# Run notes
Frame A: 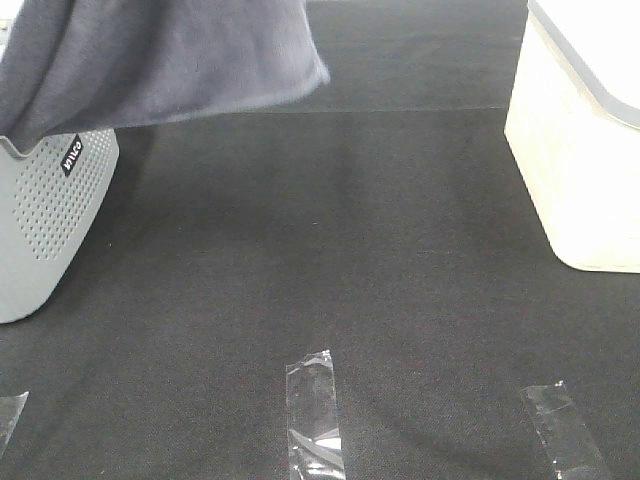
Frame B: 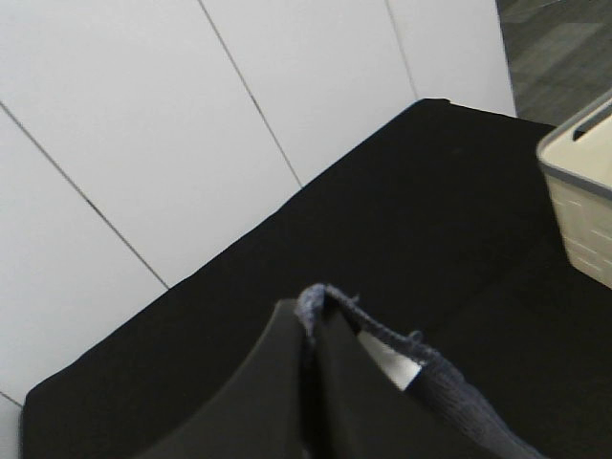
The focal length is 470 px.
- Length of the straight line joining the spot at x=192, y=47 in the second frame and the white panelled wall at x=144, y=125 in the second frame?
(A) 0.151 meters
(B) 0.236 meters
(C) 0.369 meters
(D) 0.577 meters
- A
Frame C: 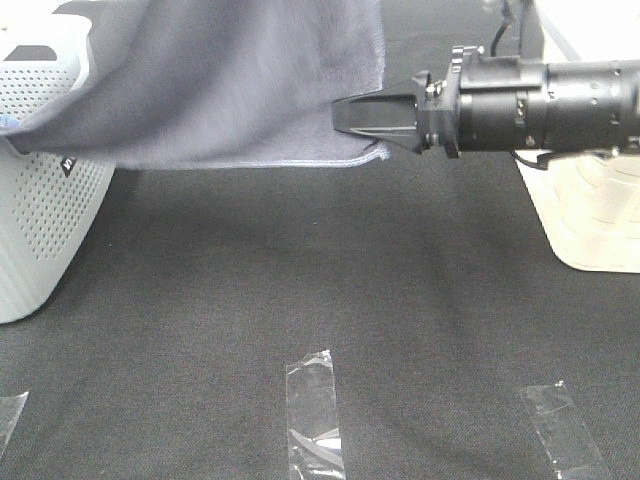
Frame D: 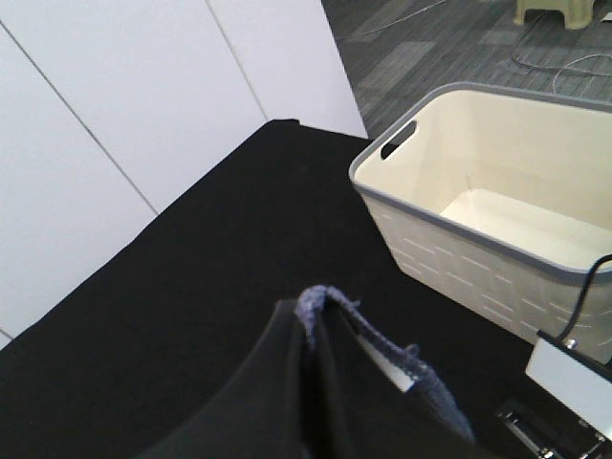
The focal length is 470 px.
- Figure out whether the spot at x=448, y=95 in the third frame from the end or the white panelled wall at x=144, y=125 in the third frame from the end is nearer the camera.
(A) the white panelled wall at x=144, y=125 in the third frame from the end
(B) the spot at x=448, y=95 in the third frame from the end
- A
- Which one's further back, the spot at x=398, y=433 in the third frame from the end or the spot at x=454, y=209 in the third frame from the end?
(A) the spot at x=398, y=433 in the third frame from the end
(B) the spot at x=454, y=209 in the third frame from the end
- B
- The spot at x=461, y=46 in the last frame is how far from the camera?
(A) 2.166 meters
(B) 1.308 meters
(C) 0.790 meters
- A
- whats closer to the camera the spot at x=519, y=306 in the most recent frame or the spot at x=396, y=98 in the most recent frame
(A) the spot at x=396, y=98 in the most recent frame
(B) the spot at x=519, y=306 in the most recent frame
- B
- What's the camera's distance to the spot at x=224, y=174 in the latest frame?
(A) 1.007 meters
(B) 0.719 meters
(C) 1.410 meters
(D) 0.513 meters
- A
